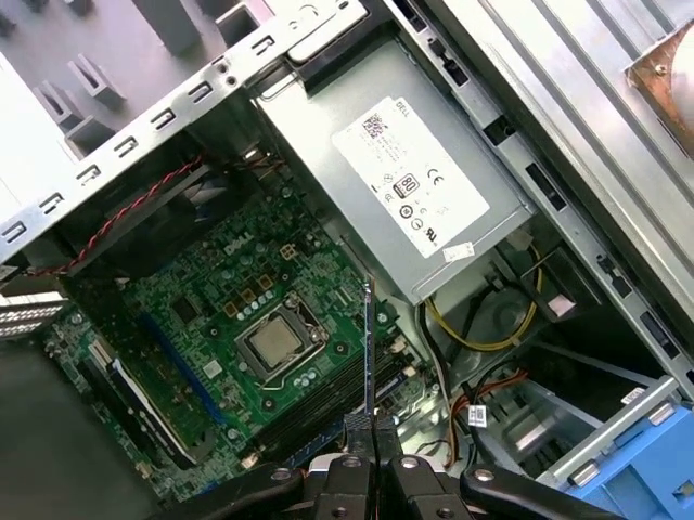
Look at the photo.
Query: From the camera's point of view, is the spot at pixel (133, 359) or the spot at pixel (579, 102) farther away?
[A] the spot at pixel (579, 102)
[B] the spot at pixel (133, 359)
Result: [A]
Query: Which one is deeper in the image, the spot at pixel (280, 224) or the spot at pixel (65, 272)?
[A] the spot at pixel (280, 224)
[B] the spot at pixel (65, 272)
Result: [A]
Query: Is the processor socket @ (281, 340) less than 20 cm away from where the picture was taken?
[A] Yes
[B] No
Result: [B]
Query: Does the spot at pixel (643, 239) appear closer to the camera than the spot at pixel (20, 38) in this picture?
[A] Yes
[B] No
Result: [A]
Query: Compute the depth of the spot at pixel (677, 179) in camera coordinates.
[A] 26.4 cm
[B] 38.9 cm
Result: [B]
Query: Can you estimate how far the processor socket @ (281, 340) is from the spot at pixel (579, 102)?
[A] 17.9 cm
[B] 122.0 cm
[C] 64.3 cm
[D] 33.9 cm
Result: [D]
